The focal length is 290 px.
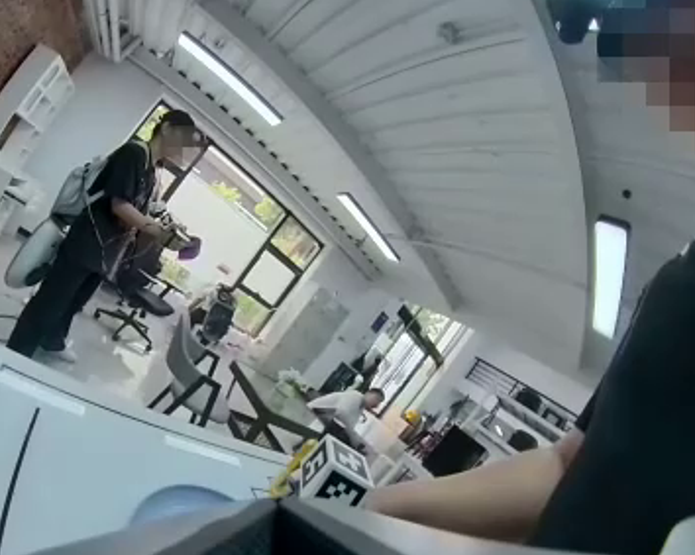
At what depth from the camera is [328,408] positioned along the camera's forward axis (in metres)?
2.68

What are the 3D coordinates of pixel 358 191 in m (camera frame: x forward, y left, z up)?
(3.906, -0.152, 1.097)

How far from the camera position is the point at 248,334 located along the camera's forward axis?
14.136 feet

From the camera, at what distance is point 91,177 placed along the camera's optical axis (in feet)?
3.57

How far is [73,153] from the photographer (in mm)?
2661

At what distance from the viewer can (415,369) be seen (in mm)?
4645

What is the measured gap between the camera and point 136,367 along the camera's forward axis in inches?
76.09

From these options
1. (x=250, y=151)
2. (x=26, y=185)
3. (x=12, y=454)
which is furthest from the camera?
(x=250, y=151)

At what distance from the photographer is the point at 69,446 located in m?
0.23

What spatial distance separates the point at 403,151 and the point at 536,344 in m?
2.83

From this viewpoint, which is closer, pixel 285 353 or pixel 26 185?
pixel 26 185

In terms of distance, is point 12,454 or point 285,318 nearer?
point 12,454

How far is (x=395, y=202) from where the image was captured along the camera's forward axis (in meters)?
3.35

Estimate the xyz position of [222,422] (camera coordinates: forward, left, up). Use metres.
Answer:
(1.347, 0.651, -0.766)

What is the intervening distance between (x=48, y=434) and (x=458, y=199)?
3106 millimetres

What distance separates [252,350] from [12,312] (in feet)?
10.73

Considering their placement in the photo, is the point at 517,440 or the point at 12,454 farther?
the point at 517,440

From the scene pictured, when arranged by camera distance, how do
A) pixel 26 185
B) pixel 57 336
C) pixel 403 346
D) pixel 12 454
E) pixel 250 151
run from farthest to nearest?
pixel 403 346, pixel 250 151, pixel 26 185, pixel 57 336, pixel 12 454

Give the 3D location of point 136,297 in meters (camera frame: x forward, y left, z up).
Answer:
(2.300, 1.917, -0.094)

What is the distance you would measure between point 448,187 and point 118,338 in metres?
3.31

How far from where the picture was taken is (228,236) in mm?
4244

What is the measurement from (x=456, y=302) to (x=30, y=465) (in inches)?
182.05

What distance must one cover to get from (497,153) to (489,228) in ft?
2.85
